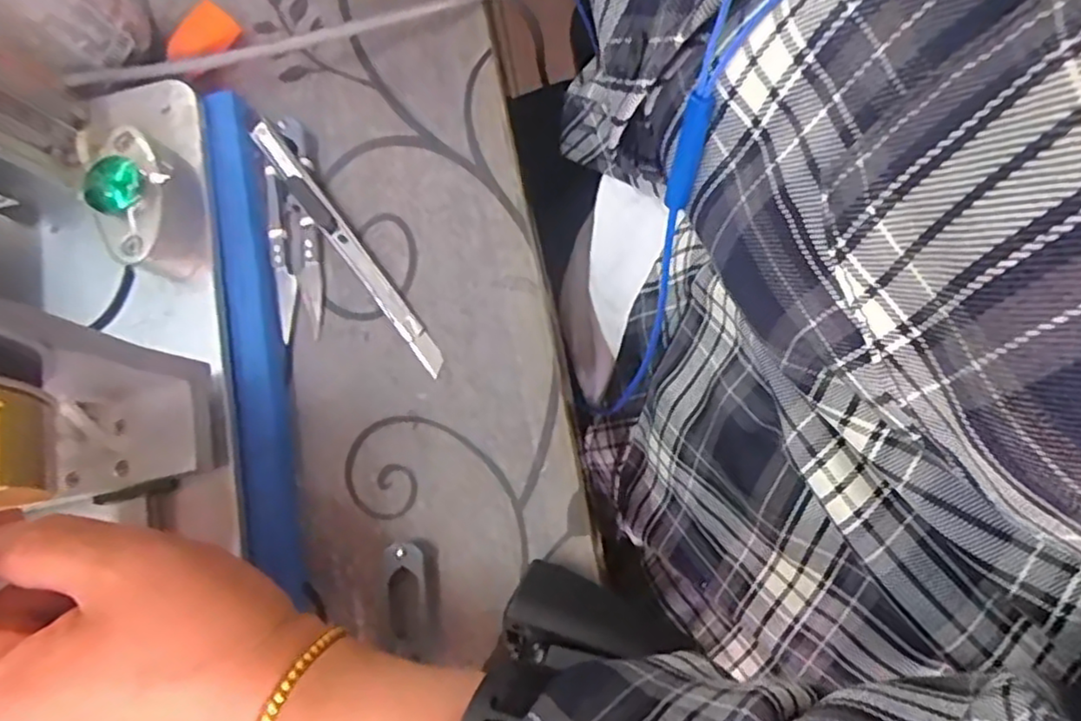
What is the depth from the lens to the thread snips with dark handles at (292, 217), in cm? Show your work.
Edges: (289, 119), (314, 339)
Physical size parallel to the image plane ≈ 10.0 cm
Size in pixels = √((314 − 289)² + (339 − 119)²) = 221 px
Focal length ≈ 650 px
Depth = focal length × physical size / size in pixels = 650 × 10.0 / 221 = 29.4 cm
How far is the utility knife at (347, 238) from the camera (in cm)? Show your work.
Edges: (256, 124), (440, 371)
Physical size parallel to the image plane ≈ 13.7 cm
Size in pixels = √((440 − 256)² + (371 − 124)²) = 308 px
Depth = focal length × physical size / size in pixels = 650 × 13.7 / 308 = 28.9 cm
